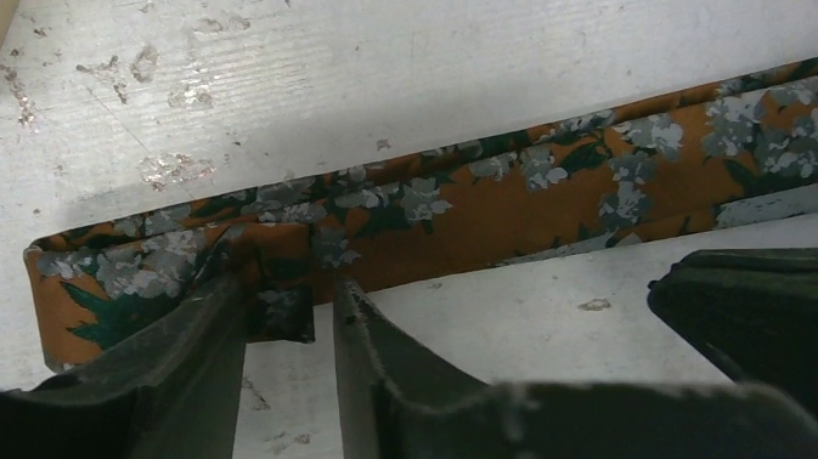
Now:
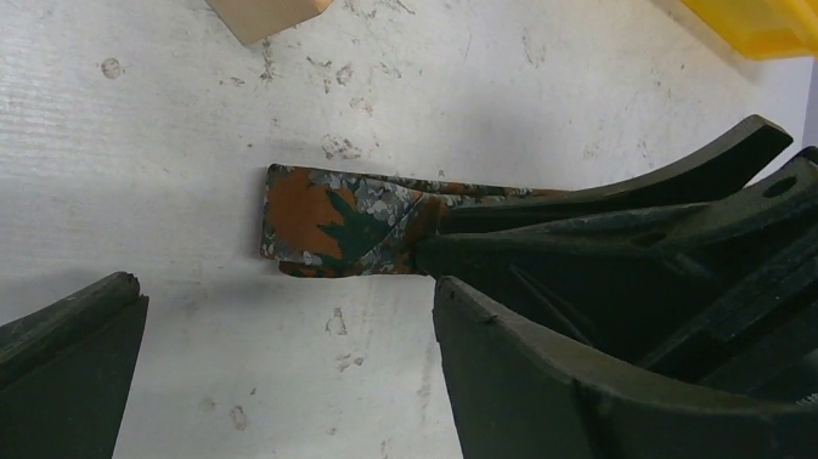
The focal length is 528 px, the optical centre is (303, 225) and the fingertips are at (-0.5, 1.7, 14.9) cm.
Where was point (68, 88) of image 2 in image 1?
out of view
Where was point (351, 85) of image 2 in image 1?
[162, 75]
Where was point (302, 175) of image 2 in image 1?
[34, 266]
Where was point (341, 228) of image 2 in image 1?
[96, 327]
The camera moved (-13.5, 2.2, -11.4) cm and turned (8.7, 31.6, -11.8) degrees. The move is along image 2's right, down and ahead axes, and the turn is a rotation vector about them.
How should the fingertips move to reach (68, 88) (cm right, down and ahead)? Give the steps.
Match in image 1: out of view, so can't triangulate
Depth: about 17.2 cm
Right of the camera = (x - centre x) * depth / focal length = (68 - 303) * 17.2 / 528 = -7.7 cm
Down from the camera = (y - centre y) * depth / focal length = (88 - 225) * 17.2 / 528 = -4.5 cm
Offset = (right, down, depth) - fingertips = (-7.7, -4.5, 17.2) - (-0.5, 1.7, 14.9) = (-7.2, -6.2, 2.3) cm
If I closed now, would that point be between the fingertips? no
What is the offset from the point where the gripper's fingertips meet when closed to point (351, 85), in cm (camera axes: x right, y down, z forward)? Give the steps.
Match in image 1: (162, 75)
Lens distortion: small
Without the rotation = (162, 75) rotated by (-8.7, -31.6, 11.8) degrees = (-190, 52)
Disparity in x = -190 - 351 = -541 px
Pixels from centre = -190 - 303 = -493 px
Depth = (focal length * move right - pixels from centre * move ahead) / disparity = (528 * (-13.5) - (-493) * (-11.4)) / (-541) = (-7128 - 5620.2) / (-541) = -12748.2 / (-541) = 23.6 cm
Right of the camera = (x - centre x) * depth / focal length = (351 - 303) * 23.6 / 528 = 2.1 cm
Down from the camera = (y - centre y) * depth / focal length = (85 - 225) * 23.6 / 528 = -6.3 cm
Offset = (right, down, depth) - fingertips = (2.1, -6.3, 23.6) - (-0.5, 1.7, 14.9) = (2.6, -8.0, 8.7) cm
If I closed now, would that point be between the fingertips? no
